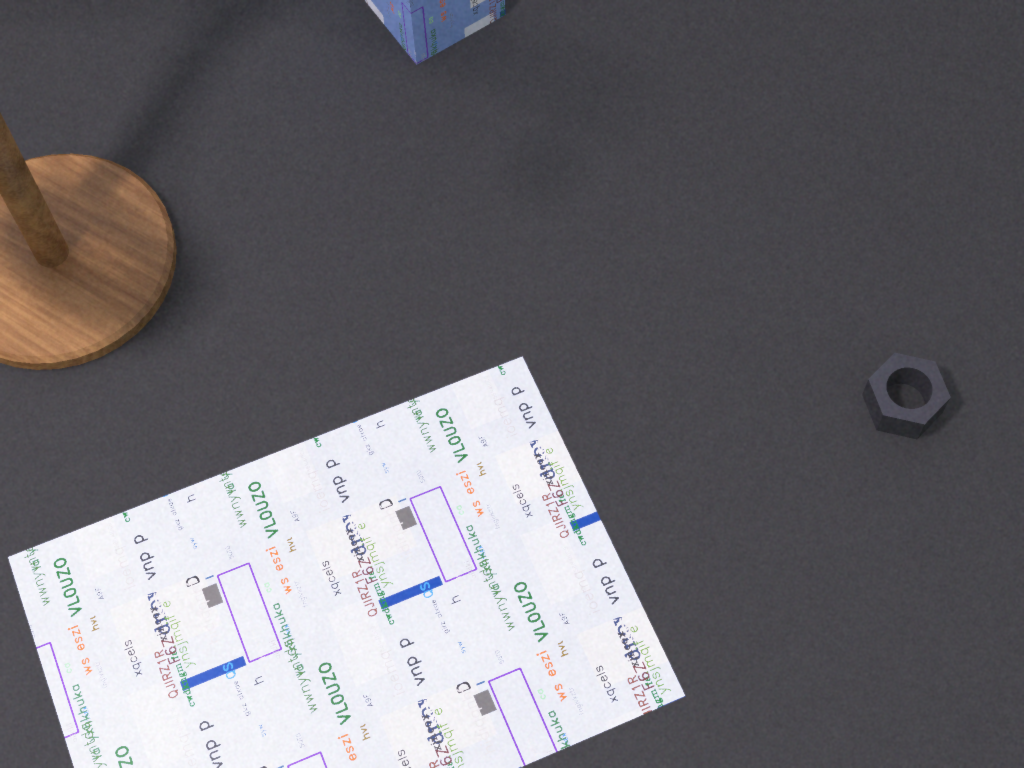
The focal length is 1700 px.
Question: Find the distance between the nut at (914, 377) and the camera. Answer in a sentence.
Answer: The distance between the lens and the nut at (914, 377) is 0.93 metres.

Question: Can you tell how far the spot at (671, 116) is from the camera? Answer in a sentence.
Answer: Along the camera's viewing axis, the spot at (671, 116) is 1.01 metres out.

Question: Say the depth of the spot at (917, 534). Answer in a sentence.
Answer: The range from the camera to the spot at (917, 534) is 0.90 metres.

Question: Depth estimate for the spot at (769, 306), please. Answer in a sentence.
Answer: The spot at (769, 306) has a depth from the camera of 0.96 metres.

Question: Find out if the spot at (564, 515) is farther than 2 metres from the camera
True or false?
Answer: False

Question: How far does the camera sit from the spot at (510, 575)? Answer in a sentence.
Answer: The camera is separated from the spot at (510, 575) by 0.89 metres.

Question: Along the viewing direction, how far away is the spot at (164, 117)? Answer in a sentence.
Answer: The spot at (164, 117) appears at a camera distance of 1.02 metres.

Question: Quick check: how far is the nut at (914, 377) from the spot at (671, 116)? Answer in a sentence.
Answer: Between the nut at (914, 377) and the spot at (671, 116), the distance is 0.22 metres.

